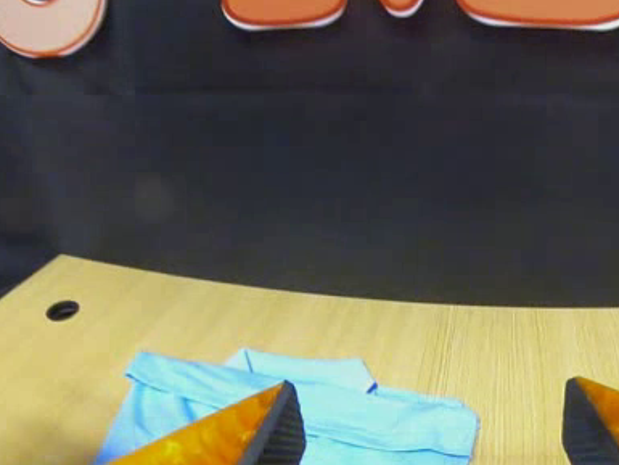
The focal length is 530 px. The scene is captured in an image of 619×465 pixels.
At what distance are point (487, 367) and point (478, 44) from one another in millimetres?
363

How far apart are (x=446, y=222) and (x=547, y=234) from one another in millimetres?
107

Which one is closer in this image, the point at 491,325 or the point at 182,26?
the point at 182,26

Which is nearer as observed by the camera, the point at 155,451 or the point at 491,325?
the point at 155,451

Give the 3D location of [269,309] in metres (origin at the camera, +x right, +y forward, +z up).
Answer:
(-0.054, 0.664, -0.114)

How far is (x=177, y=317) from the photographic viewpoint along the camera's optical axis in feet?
2.192

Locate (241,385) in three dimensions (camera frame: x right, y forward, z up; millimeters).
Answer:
(-76, 521, -182)

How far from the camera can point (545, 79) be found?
14.93 inches

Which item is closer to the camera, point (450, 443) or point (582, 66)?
point (582, 66)

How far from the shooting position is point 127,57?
1.678 feet

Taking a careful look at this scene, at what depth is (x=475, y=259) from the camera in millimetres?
547

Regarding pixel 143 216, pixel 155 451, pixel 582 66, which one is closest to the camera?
pixel 155 451

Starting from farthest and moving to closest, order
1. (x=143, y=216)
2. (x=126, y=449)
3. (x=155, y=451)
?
1. (x=143, y=216)
2. (x=126, y=449)
3. (x=155, y=451)

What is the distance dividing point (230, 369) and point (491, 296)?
313 mm

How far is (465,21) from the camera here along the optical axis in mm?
371

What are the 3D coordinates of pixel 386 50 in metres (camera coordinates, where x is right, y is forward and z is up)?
(0.062, 0.413, 0.176)

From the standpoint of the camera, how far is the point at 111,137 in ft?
1.956

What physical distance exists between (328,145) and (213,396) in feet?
1.024

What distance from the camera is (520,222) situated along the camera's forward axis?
1.608 feet

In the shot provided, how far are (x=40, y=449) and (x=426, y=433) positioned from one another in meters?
0.394

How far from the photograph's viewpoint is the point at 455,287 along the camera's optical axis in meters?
0.584

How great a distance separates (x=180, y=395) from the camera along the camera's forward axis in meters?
0.513

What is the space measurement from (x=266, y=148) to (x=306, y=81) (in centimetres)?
10.1
